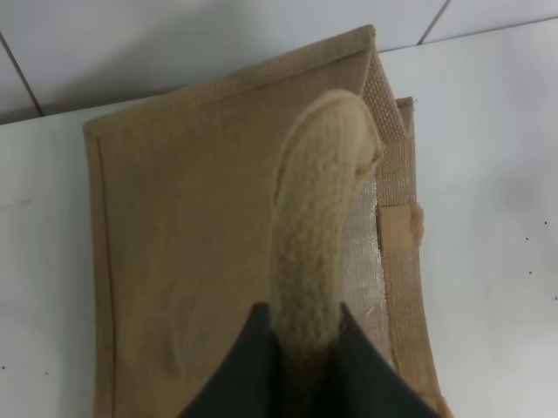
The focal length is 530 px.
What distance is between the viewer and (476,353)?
0.52 meters

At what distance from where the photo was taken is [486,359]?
0.52 metres

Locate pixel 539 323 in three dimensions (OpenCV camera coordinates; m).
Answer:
(0.258, 0.112, 0.539)

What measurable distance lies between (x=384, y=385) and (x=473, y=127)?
530mm

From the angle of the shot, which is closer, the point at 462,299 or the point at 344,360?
the point at 344,360

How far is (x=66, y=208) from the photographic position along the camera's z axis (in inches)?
17.80

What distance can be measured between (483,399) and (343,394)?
1.578ft

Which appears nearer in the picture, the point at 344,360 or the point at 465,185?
the point at 344,360

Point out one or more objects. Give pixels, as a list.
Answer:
- handle [318,234]
- bag [183,253]

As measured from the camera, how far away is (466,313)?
520 mm

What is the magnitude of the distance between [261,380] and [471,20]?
0.55 meters

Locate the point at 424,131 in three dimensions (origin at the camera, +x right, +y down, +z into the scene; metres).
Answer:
(0.145, -0.083, 0.549)

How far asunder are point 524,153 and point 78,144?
0.45m

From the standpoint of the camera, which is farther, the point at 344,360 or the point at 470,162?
the point at 470,162

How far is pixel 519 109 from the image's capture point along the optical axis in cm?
58.8

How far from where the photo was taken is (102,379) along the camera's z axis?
414 millimetres

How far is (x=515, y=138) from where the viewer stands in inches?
22.83

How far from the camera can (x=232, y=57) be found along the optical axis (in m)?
0.46
